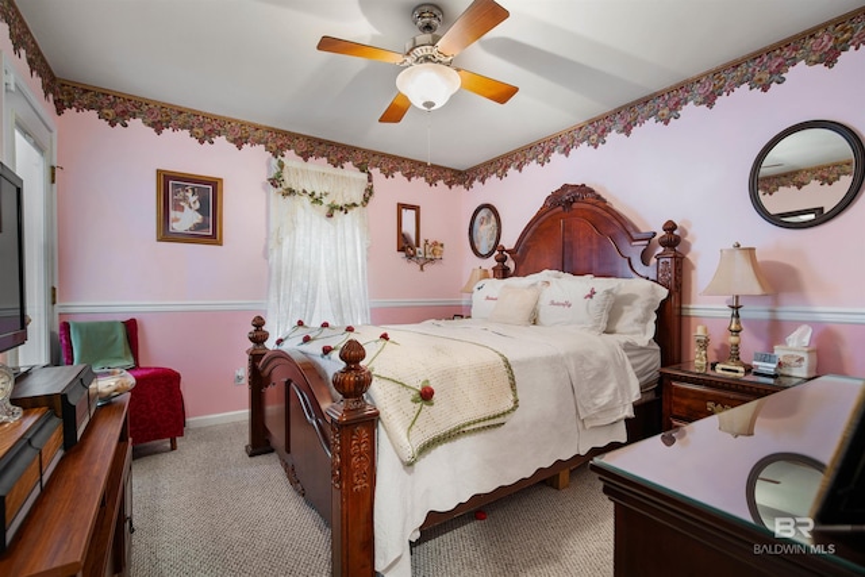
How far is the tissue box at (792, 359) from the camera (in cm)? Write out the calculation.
Endpoints: (773, 352), (816, 352)
True span ≈ 23.4 cm
Span in the image = 816 - 773 = 43 px
Focal length ≈ 390 px
Distance = focal length × true span / span in the image = 390 × 23.4 / 43 = 212.2 cm
